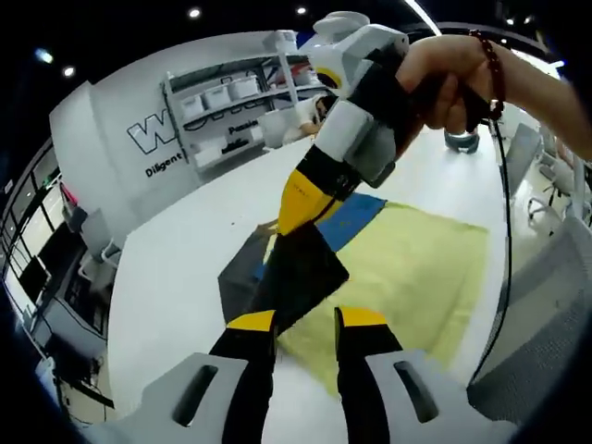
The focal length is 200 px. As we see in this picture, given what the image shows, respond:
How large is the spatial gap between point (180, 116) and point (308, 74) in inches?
75.33

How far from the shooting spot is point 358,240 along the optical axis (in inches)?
13.51

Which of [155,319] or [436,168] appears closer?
[155,319]

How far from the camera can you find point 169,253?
475mm

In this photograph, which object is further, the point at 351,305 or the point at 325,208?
the point at 351,305

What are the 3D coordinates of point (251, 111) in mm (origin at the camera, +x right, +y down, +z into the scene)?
(-763, -1706, 2623)

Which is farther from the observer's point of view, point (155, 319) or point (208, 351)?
point (155, 319)

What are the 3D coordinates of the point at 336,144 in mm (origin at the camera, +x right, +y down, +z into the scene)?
(19, -41, 97)

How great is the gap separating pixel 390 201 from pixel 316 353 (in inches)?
14.09

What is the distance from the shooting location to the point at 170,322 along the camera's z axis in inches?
10.79

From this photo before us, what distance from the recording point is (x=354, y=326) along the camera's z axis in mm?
84

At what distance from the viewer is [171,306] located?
307 millimetres

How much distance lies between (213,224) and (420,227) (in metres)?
0.539

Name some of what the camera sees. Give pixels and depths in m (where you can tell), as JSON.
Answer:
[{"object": "grey chair", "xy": [546, 296]}, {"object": "dark sleeve", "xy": [296, 277], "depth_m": 0.130}]

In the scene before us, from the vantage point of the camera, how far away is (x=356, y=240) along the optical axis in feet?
1.134

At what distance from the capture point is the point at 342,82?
0.395 ft

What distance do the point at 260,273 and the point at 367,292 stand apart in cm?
18.2

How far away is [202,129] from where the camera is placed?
2226mm
